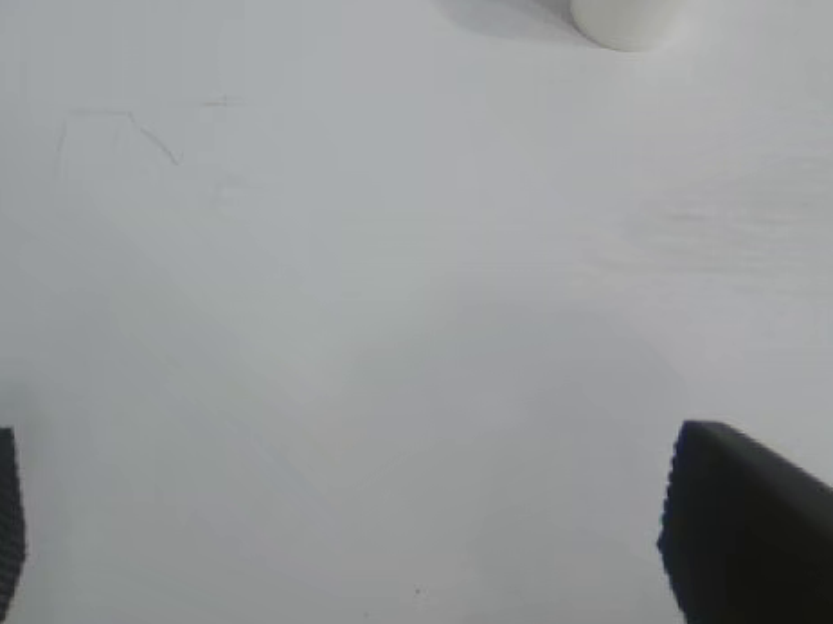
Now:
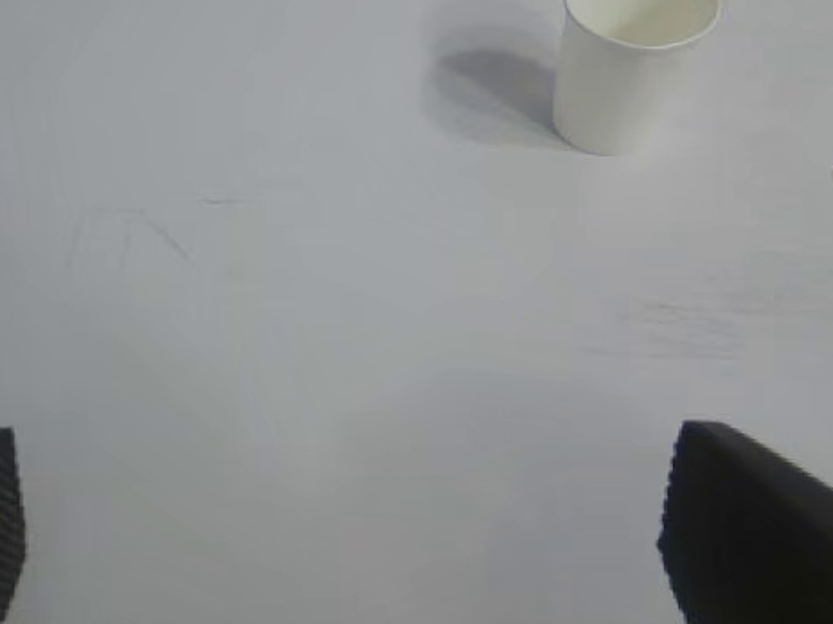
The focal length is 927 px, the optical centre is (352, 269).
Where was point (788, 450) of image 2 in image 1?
[804, 367]
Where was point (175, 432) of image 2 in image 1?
[173, 345]
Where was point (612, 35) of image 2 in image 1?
out of view
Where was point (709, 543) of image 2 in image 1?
on the gripper
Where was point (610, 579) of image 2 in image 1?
[616, 498]
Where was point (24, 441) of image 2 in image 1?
[18, 354]
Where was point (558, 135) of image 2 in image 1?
[577, 28]
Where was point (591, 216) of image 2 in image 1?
[608, 118]
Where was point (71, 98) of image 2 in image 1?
out of view
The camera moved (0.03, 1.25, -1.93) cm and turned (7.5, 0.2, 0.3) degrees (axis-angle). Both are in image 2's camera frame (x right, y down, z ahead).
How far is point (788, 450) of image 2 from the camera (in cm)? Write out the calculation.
Match in image 1: (804, 367)
Lens distortion: small
Corrected for the turn = (804, 367) rotated by (-7.5, -0.2, -0.3) degrees = (811, 489)
Parallax in y = 489 - 450 = 39 px
Pixels from centre = 489 - 269 = 220 px
Depth = (focal length · move down - pixels from centre · move ahead) / parallax = (927 · 1.25 - 220 · (-1.93)) / 39 = (1158.75 - (-424.6)) / 39 = 1583.35 / 39 = 40.6 cm
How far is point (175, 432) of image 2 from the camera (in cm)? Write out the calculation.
Match in image 1: (173, 345)
Lens distortion: small
Corrected for the turn = (173, 345) rotated by (-7.5, -0.2, -0.3) degrees = (167, 470)
Parallax in y = 470 - 432 = 38 px
Pixels from centre = 470 - 269 = 201 px
Depth = (focal length · move down - pixels from centre · move ahead) / parallax = (927 · 1.25 - 201 · (-1.93)) / 38 = (1158.75 - (-387.93)) / 38 = 1546.68 / 38 = 40.7 cm
